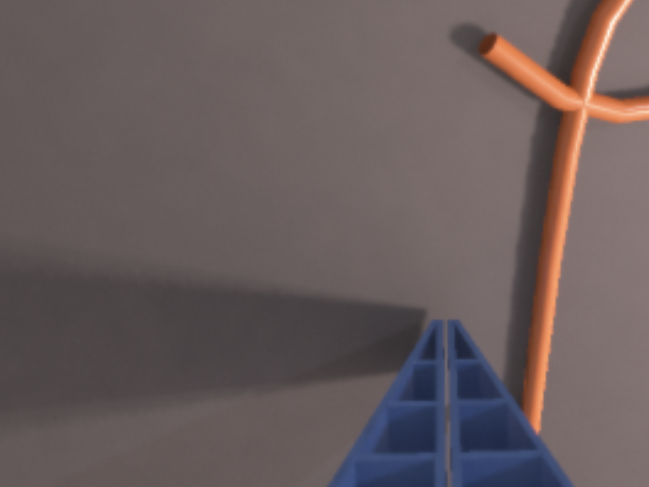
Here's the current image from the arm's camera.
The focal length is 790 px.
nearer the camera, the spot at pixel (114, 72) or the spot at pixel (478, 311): The spot at pixel (114, 72)
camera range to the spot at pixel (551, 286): 0.185 m
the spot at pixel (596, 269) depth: 0.193 m
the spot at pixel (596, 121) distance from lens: 0.172 m
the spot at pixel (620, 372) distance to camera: 0.215 m
